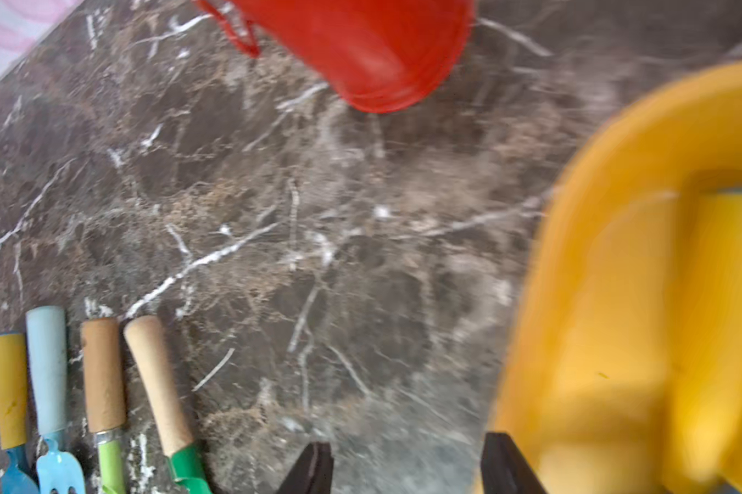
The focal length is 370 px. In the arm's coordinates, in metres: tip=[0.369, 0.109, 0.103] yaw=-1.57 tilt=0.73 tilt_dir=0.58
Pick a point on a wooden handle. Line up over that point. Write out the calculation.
Wooden handle: pixel (145, 340)
Going straight down, the gripper lands at: (491, 394)
Gap right in the picture ~ -0.230 m
Gap up in the picture ~ 0.015 m
Picture right, in the arm's axes = (cos(yaw), sin(yaw)) = (cos(-1.57), sin(-1.57)) = (0.001, -1.000)
Picture up, in the arm's axes = (-sin(yaw), cos(yaw)) = (1.000, 0.001)
Move = gap right * picture right + gap up * picture up = -0.230 * (0.001, -1.000) + 0.015 * (1.000, 0.001) = (0.015, 0.230) m
New position = tip + move = (0.369, 0.109) + (0.015, 0.230) = (0.384, 0.339) m
Distance to move = sqrt(0.015**2 + 0.230**2) = 0.230 m
Lined up already (within 0.02 m)? 0.230 >= 0.02, so no
